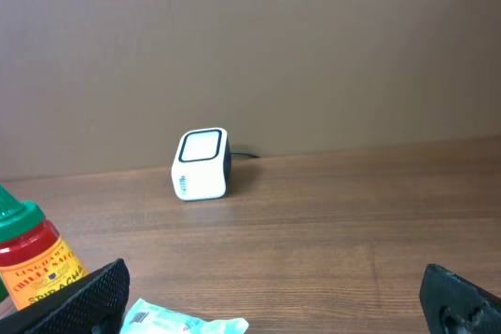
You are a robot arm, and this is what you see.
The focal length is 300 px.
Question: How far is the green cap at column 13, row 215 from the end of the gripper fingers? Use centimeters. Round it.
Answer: My estimate: 24 cm.

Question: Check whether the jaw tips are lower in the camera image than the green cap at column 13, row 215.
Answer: Yes.

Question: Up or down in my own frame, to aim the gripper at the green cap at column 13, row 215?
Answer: You'd move down.

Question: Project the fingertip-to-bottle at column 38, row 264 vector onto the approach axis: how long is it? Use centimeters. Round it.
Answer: 11 cm ahead.

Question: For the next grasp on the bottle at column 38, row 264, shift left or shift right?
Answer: It's left for the bottle at column 38, row 264.

